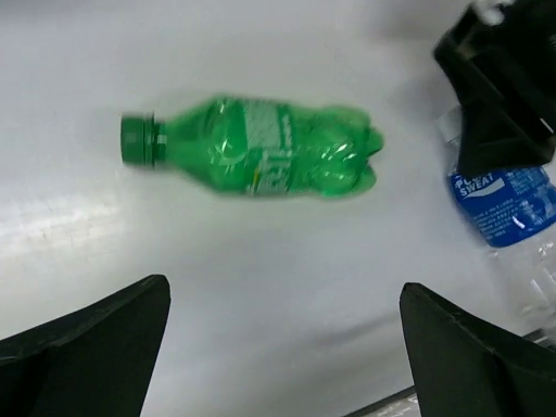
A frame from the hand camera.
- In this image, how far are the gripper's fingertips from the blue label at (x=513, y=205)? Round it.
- roughly 24 cm
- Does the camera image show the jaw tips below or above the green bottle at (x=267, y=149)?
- In the camera image, the jaw tips are below the green bottle at (x=267, y=149).
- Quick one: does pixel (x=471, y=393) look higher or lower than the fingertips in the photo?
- In the photo, pixel (x=471, y=393) appears lower than the fingertips.
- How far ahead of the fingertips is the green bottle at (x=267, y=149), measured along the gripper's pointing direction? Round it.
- Close to 12 cm.
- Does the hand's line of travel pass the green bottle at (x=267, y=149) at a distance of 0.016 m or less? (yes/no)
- no
